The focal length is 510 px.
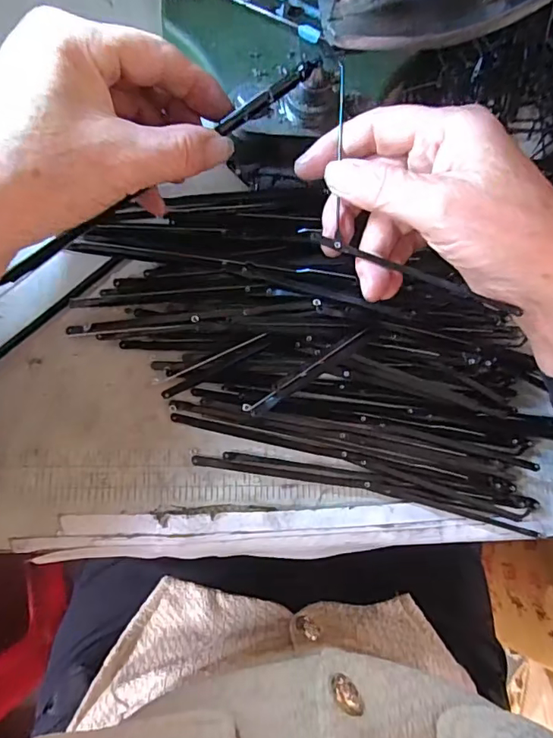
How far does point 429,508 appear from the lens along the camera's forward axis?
269 mm

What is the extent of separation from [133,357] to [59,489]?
0.07 m

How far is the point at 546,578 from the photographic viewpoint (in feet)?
1.96

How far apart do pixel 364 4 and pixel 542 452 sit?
0.789 ft

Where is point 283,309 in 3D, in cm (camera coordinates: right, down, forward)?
(0.4, -3.1, 26.3)

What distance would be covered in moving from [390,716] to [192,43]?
13.76 inches

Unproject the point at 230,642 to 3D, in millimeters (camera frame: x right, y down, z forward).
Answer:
(-29, 171, 316)

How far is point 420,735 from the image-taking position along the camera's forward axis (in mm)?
218

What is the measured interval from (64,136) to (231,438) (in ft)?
0.51

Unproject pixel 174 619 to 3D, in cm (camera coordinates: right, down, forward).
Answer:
(-7.2, 17.5, 35.1)

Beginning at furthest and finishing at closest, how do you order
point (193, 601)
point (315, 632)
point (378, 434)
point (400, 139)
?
point (193, 601)
point (315, 632)
point (378, 434)
point (400, 139)

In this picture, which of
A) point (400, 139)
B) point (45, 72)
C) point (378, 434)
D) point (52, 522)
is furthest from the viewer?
point (378, 434)

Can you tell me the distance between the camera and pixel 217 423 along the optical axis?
263 mm

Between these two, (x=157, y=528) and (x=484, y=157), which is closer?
(x=484, y=157)

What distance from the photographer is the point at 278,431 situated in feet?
0.88

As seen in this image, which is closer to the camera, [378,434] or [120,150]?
[120,150]

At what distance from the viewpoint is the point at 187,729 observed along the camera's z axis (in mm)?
213

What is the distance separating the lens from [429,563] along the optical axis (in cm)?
42.3

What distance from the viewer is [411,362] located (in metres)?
0.27

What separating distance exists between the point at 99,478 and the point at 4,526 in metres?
0.05

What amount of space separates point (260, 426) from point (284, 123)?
0.16 meters

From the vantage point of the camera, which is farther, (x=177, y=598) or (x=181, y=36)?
(x=177, y=598)

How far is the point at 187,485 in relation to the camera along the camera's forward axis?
257mm
